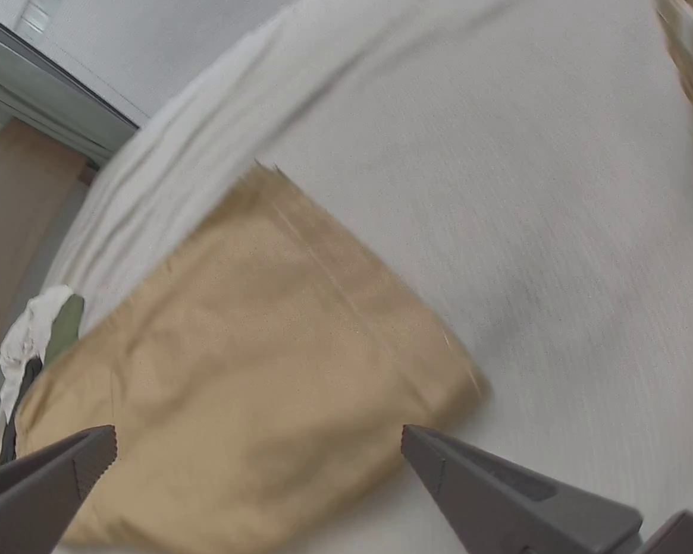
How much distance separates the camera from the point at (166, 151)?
Estimated at 526 mm.
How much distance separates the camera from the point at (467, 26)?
Estimated at 234 mm.
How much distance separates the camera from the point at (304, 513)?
Estimated at 119 mm.
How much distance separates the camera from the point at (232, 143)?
Estimated at 347 mm.
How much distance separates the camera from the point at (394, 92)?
Estimated at 239 mm.
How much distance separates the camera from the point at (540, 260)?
Estimated at 135 mm.
